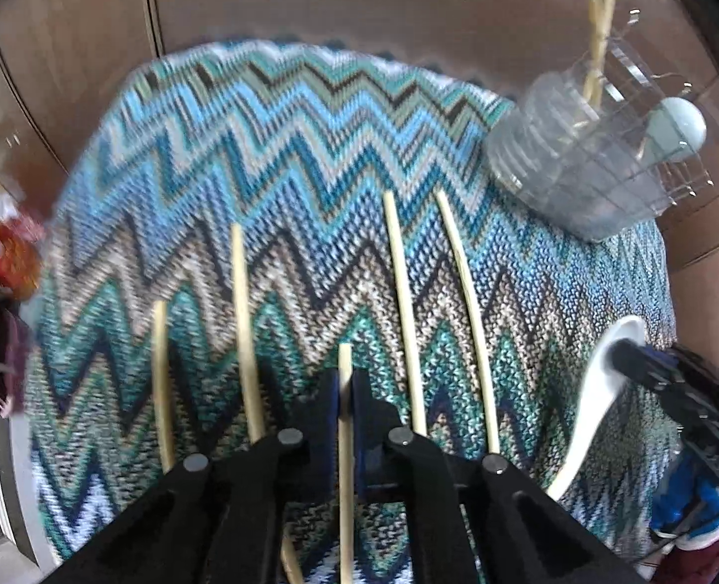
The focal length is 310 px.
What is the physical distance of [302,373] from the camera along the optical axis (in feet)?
0.417

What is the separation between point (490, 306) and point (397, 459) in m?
0.114

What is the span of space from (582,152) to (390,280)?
13.8 centimetres

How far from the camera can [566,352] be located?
6.53 inches

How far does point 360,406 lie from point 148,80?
26.3 cm

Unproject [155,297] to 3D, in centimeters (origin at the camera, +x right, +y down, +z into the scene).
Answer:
(-9.4, 0.2, 11.9)

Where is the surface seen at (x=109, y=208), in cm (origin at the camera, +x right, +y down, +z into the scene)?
(-12.9, -4.4, 11.5)

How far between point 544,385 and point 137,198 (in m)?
0.255

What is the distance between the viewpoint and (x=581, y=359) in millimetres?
168

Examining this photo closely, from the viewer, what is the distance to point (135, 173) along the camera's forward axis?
0.416ft

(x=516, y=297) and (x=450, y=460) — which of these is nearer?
(x=450, y=460)

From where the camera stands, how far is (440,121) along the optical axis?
200mm

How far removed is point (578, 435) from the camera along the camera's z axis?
0.149 meters

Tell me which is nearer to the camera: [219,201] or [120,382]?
[120,382]

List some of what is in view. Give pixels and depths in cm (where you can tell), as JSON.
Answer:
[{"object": "clear utensil holder", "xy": [584, 171]}, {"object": "zigzag-covered worktop", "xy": [251, 161], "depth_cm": 15.1}]

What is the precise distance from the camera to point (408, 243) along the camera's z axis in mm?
159

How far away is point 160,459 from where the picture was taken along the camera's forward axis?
0.098 meters

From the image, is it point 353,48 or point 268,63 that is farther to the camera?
point 353,48
